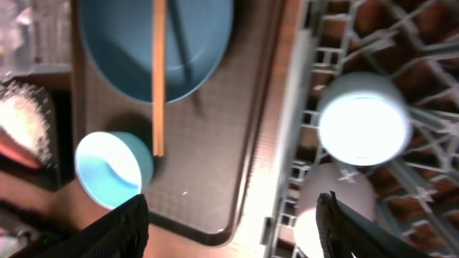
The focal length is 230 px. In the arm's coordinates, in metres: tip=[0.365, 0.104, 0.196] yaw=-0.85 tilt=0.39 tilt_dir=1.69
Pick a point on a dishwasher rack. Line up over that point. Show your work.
Dishwasher rack: pixel (434, 117)
Going straight down, the gripper lands at: (282, 123)
Offset right in the image ≈ 0.140 m
Offset up in the image ≈ 0.019 m
Image right, in the arm's axes = (cos(yaw), sin(yaw)) = (cos(-0.85), sin(-0.85)) = (0.660, -0.751)
Image up, in the arm's axes = (-sin(yaw), cos(yaw)) = (0.751, 0.660)
Move = offset right × image right + offset up × image up = 0.140 × (0.660, -0.751) + 0.019 × (0.751, 0.660) = (0.107, -0.093) m
Goal = tip + move = (0.365, 0.104) + (0.107, -0.093) = (0.472, 0.011) m
Length of the move = √(0.107² + (-0.093)²) = 0.142 m
Already lined up (within 0.02 m)? 0.142 ≥ 0.02, so no
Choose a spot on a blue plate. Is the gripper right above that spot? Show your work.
Blue plate: pixel (115, 20)
Going straight down, the gripper lands at: (282, 123)
Offset right in the image ≈ -0.225 m
Offset up in the image ≈ 0.131 m
Image right, in the arm's axes = (cos(yaw), sin(yaw)) = (cos(-0.85), sin(-0.85)) = (0.660, -0.751)
Image up, in the arm's axes = (-sin(yaw), cos(yaw)) = (0.751, 0.660)
Move = offset right × image right + offset up × image up = -0.225 × (0.660, -0.751) + 0.131 × (0.751, 0.660) = (-0.050, 0.255) m
Goal = tip + move = (0.365, 0.104) + (-0.050, 0.255) = (0.315, 0.359) m
Length of the move = √((-0.050)² + 0.255²) = 0.260 m
Lined up (within 0.02 m)? 0.260 ≥ 0.02, so no
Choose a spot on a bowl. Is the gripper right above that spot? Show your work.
Bowl: pixel (113, 160)
Going straight down, the gripper lands at: (282, 123)
Offset right in the image ≈ -0.271 m
Offset up in the image ≈ -0.080 m
Image right, in the arm's axes = (cos(yaw), sin(yaw)) = (cos(-0.85), sin(-0.85)) = (0.660, -0.751)
Image up, in the arm's axes = (-sin(yaw), cos(yaw)) = (0.751, 0.660)
Move = offset right × image right + offset up × image up = -0.271 × (0.660, -0.751) + (-0.080) × (0.751, 0.660) = (-0.239, 0.151) m
Goal = tip + move = (0.365, 0.104) + (-0.239, 0.151) = (0.126, 0.255) m
Length of the move = √((-0.239)² + 0.151²) = 0.283 m
Lined up (within 0.02 m)? 0.283 ≥ 0.02, so no
